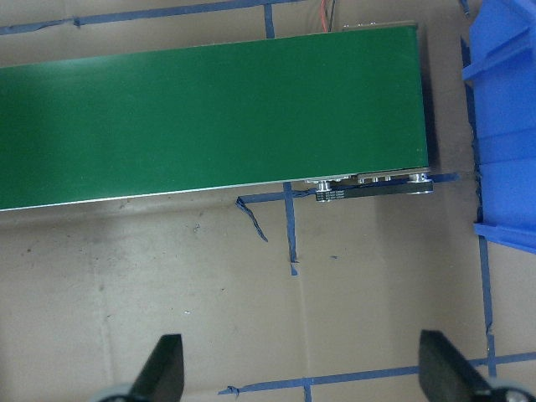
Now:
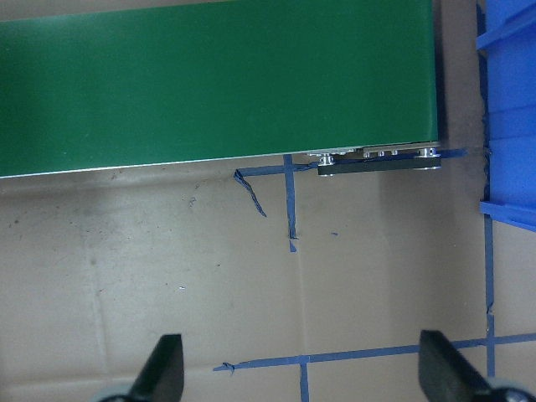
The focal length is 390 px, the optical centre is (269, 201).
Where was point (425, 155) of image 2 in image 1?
[417, 180]
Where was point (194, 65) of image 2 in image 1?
[197, 101]
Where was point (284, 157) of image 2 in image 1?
[284, 184]
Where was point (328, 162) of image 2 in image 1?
[325, 189]
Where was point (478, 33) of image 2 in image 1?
[464, 65]
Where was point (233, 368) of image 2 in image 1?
[238, 392]
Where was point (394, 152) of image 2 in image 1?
[388, 178]
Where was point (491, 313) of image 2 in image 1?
[490, 333]
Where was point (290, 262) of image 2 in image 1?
[291, 285]
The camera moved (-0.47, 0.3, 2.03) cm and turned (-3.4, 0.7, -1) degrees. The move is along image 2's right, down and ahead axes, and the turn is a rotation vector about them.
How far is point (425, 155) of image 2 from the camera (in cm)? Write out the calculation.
Match in image 1: (417, 180)
Lens distortion: small
Without the rotation = (417, 180) rotated by (3.4, -0.7, 1) degrees = (413, 159)
Parallax in x = 413 − 425 = -12 px
Pixels from centre = 413 − 269 = 144 px
Depth = (focal length × move right − pixels from centre × move ahead) ÷ parallax = (390 × (-0.47) − 144 × 2.03) ÷ (-12) = (-183.3 − 292.32) ÷ (-12) = -475.62 ÷ (-12) = 39.6 cm
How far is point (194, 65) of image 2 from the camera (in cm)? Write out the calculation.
Match in image 1: (197, 101)
Lens distortion: small
Without the rotation = (197, 101) rotated by (3.4, -0.7, 1) degrees = (193, 74)
Parallax in y = 74 − 65 = 9 px, too small to triangulate
Estimated depth ≈ 38.3 cm
